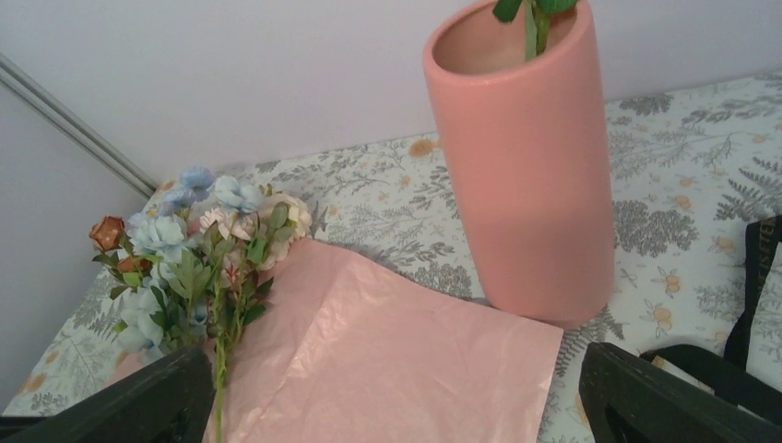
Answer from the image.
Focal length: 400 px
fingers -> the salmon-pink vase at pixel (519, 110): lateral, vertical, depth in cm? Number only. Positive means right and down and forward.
+5.7, -3.9, +13.0
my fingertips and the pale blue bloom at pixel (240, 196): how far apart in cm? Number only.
43.9
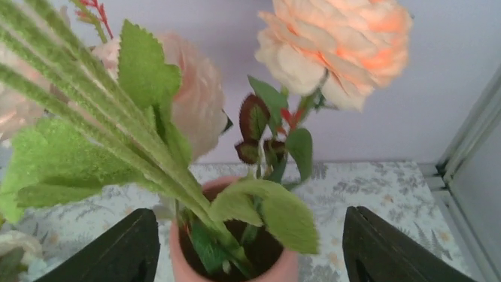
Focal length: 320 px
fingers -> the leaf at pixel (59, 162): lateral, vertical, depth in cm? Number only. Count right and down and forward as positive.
-6.8, -0.7, +2.0
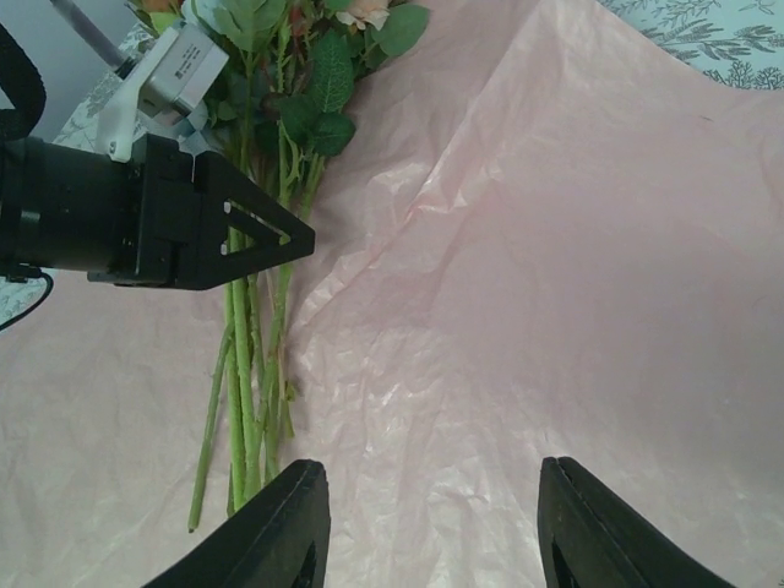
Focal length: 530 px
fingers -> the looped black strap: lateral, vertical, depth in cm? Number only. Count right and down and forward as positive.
-17.1, -4.6, +13.3
